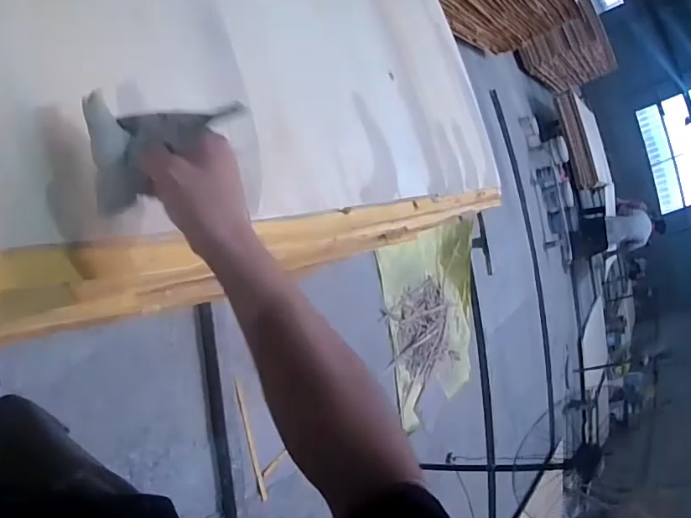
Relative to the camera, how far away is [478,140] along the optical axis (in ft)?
4.009

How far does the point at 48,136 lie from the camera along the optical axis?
41.6cm

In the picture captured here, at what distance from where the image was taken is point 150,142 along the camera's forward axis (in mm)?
408

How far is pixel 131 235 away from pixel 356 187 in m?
0.391

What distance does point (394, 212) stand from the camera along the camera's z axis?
2.839ft

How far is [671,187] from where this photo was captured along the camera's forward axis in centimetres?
970.6

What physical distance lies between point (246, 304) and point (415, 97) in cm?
75.0

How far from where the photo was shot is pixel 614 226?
5.375m

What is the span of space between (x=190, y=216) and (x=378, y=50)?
0.692 metres

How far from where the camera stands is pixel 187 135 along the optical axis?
40.8 centimetres

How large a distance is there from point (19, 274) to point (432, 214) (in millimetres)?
762

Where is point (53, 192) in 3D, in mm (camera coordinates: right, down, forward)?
(-264, -56, 411)

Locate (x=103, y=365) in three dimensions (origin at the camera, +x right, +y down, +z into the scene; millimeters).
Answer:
(-716, 351, 1434)

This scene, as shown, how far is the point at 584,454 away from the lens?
78.60 inches

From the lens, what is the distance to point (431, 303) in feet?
9.829

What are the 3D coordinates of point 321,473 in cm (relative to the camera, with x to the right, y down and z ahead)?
(-1.0, 18.0, 40.7)
